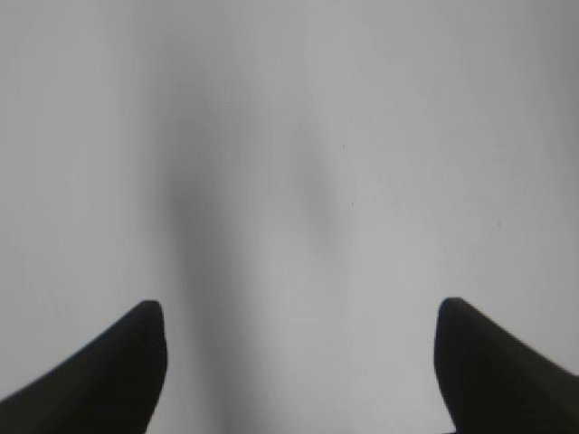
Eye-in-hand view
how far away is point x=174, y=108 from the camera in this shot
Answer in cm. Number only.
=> 33
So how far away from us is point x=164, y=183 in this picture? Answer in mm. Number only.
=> 324
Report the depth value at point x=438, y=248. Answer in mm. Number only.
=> 307
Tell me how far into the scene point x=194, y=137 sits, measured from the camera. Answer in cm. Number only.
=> 32
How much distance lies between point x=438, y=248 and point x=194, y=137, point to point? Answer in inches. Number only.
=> 7
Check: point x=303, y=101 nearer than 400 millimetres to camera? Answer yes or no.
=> Yes.
